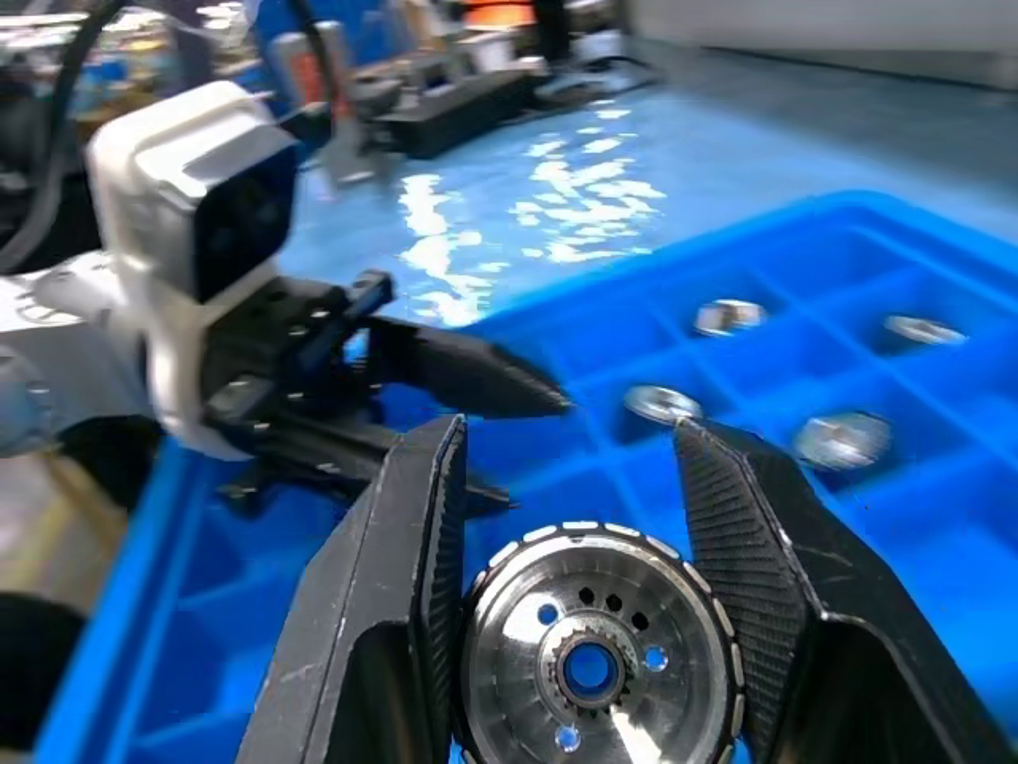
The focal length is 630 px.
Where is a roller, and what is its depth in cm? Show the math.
Location: (592, 666)
Edges: (463, 643), (735, 643)
Size in pixels = 735 - 463 = 272 px
Actual size ~ 3.4 cm
Distance = focal length * actual size / size in pixels = 630 * 3.4 / 272 = 7.9 cm
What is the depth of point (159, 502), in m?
0.249
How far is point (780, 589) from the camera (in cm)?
6.6
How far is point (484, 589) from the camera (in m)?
0.085
